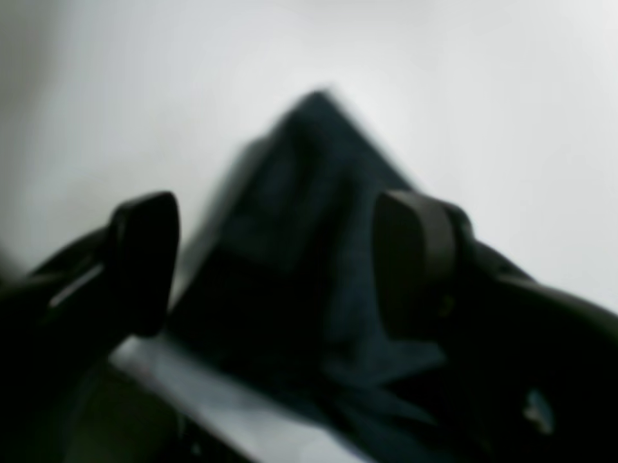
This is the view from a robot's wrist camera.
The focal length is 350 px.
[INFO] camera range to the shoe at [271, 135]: Not found
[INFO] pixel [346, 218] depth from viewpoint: 7.8 in
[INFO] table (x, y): [505, 129]
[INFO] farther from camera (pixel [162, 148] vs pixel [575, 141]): Pixel [575, 141]
